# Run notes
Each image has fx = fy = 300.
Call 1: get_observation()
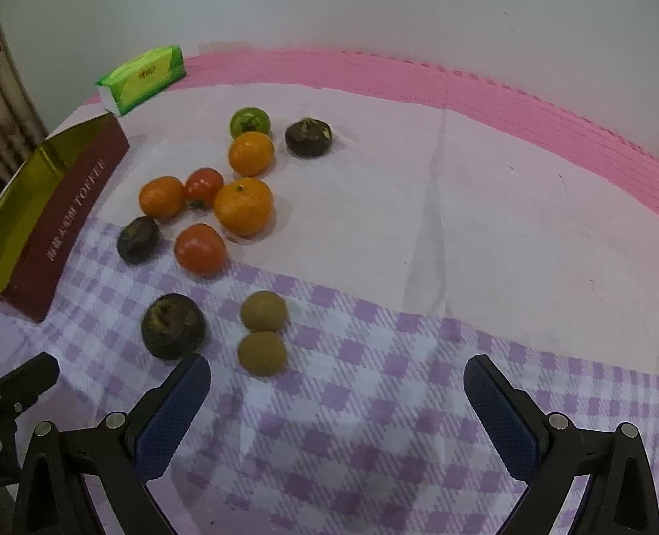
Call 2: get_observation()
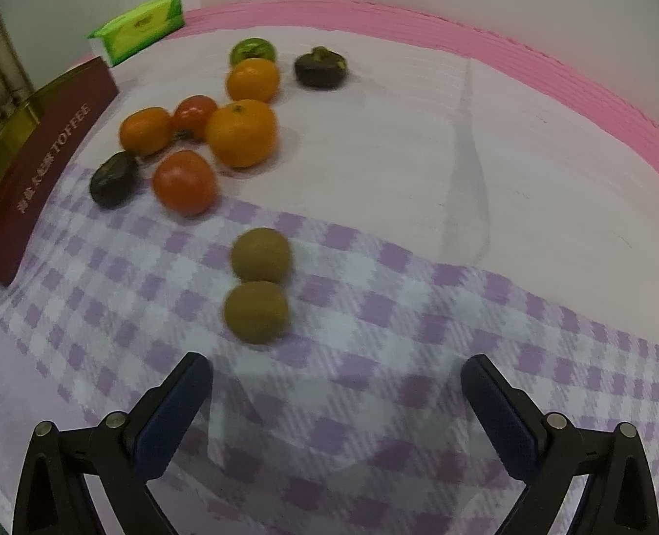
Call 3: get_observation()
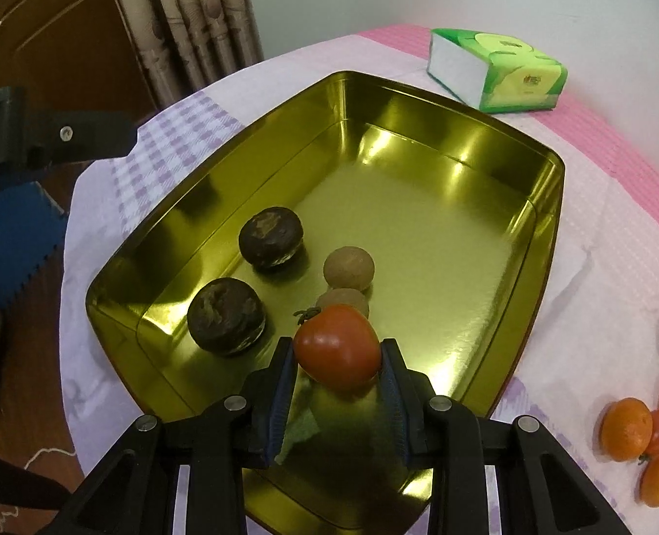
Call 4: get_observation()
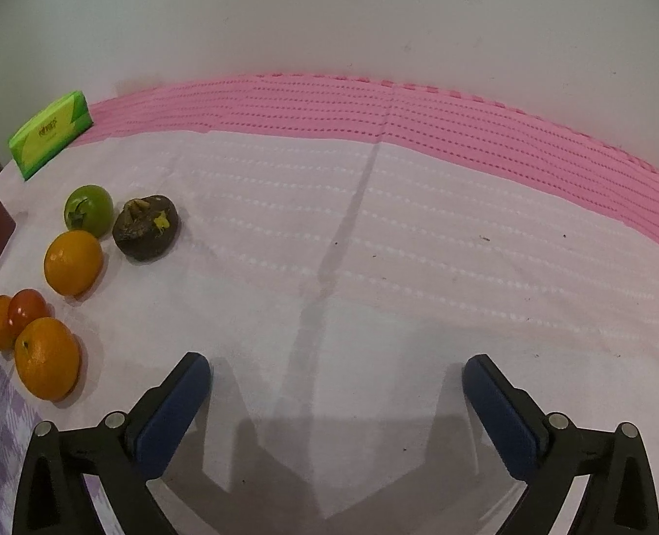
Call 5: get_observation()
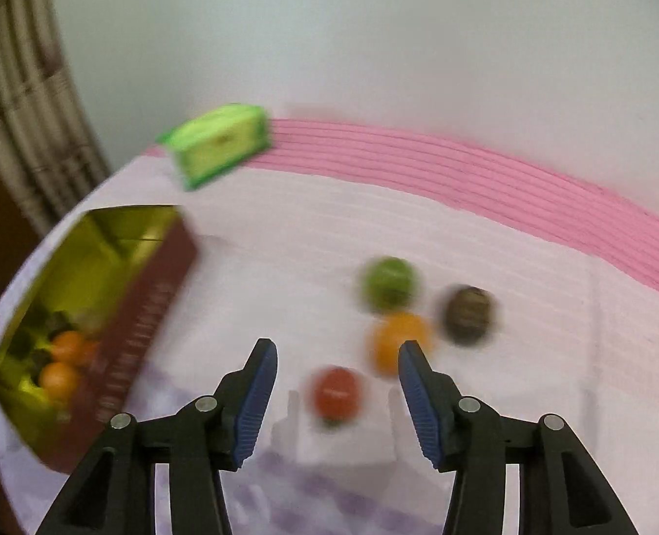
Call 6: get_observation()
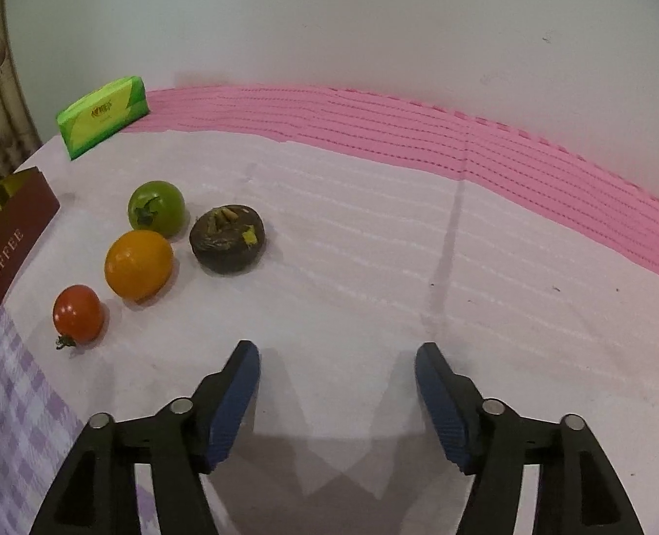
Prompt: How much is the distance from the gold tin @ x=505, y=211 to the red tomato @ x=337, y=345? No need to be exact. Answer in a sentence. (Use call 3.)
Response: The distance separating the gold tin @ x=505, y=211 and the red tomato @ x=337, y=345 is roughly 6 in.

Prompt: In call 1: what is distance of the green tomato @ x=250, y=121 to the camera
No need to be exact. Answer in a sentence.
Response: The range from the camera to the green tomato @ x=250, y=121 is 9 in.

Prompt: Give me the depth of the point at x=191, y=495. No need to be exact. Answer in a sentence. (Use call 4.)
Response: Relative to the camera, the point at x=191, y=495 sits at a depth of 3 in.

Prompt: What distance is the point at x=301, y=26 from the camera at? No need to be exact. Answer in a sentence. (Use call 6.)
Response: The estimated depth of the point at x=301, y=26 from the camera is 11 in.

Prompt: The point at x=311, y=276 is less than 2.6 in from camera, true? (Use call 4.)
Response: No.

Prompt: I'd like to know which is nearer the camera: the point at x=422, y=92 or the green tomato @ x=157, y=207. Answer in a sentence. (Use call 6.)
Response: Looking at the point at x=422, y=92 and the green tomato @ x=157, y=207, the camera sits closer to the green tomato @ x=157, y=207.

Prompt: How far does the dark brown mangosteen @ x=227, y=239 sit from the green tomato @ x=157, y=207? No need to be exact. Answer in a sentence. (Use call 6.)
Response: Measured in 3D, the distance from the green tomato @ x=157, y=207 to the dark brown mangosteen @ x=227, y=239 is 2 in.

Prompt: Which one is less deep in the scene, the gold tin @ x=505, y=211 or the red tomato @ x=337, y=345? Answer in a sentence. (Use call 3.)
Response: The gold tin @ x=505, y=211 and the red tomato @ x=337, y=345 differ in depth, and the closer of them is the red tomato.

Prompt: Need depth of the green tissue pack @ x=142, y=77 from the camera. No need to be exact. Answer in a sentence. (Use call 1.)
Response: The distance from the camera to the green tissue pack @ x=142, y=77 is 13 in.

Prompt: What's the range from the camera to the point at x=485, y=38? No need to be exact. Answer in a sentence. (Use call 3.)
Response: Judging by eye, the point at x=485, y=38 is 8 in from the camera.

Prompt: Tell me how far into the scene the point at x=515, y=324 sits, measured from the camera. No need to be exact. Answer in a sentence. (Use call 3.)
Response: The point at x=515, y=324 appears at a camera distance of 4 in.

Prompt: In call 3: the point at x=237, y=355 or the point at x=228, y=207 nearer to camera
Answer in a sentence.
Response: Of the point at x=237, y=355 and the point at x=228, y=207, the shallower in depth is the point at x=237, y=355.

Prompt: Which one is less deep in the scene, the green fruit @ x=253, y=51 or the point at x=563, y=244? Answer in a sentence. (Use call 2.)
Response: Of the green fruit @ x=253, y=51 and the point at x=563, y=244, the shallower in depth is the point at x=563, y=244.

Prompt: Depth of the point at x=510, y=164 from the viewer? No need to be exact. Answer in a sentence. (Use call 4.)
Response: The point at x=510, y=164 is at a depth of 8 in.

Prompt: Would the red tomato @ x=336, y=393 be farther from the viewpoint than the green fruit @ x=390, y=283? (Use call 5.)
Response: No.

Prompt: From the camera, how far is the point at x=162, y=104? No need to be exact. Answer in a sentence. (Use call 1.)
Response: The point at x=162, y=104 appears at a camera distance of 13 in.

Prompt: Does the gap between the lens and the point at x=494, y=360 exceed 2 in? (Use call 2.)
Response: Yes.

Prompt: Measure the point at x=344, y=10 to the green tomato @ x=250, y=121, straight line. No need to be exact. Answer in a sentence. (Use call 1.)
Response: The distance from the point at x=344, y=10 to the green tomato @ x=250, y=121 is 11 in.

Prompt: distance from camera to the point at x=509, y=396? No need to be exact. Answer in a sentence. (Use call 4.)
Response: The camera is separated from the point at x=509, y=396 by 3 in.

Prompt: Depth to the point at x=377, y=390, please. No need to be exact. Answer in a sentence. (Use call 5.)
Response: The camera's distance to the point at x=377, y=390 comes out to 7 in.

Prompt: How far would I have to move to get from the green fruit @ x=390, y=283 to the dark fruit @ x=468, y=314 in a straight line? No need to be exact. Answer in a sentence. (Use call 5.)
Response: The distance separating the green fruit @ x=390, y=283 and the dark fruit @ x=468, y=314 is roughly 2 in.

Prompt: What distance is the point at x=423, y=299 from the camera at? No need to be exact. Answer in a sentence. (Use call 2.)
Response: The range from the camera to the point at x=423, y=299 is 5 in.

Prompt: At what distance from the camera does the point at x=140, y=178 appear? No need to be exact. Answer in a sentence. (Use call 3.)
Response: The camera's distance to the point at x=140, y=178 comes out to 9 in.

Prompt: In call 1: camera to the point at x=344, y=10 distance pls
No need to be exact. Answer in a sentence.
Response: From the lens, the point at x=344, y=10 is about 13 in away.

